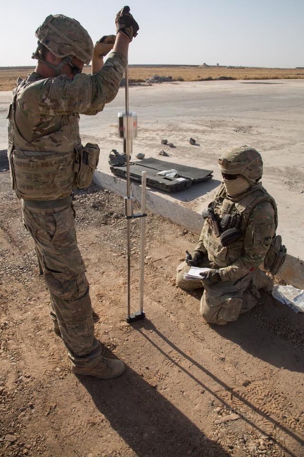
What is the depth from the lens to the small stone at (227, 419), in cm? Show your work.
Edge pixels: (214, 421), (239, 416)
Actual span parallel to the image plane ≈ 17.3 cm
Apparent span = √((239 − 214)² + (421 − 416)²) = 25 px
Focal length ≈ 360 px
Depth = focal length × actual span / apparent span = 360 × 17.3 / 25 = 249.1 cm
